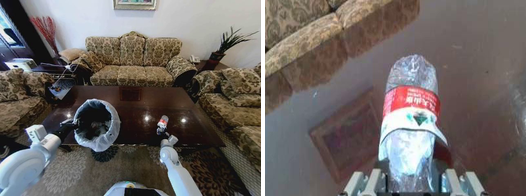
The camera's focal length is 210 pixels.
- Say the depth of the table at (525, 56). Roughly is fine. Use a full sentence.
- Looking through the camera, the table at (525, 56) is about 13 inches away.
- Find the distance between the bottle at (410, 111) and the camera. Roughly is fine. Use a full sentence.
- Relative to the camera, the bottle at (410, 111) sits at a depth of 9 inches.
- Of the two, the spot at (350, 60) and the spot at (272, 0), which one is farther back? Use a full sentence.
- From the camera's viewpoint, the farther of the spot at (350, 60) and the spot at (272, 0) is the spot at (272, 0).
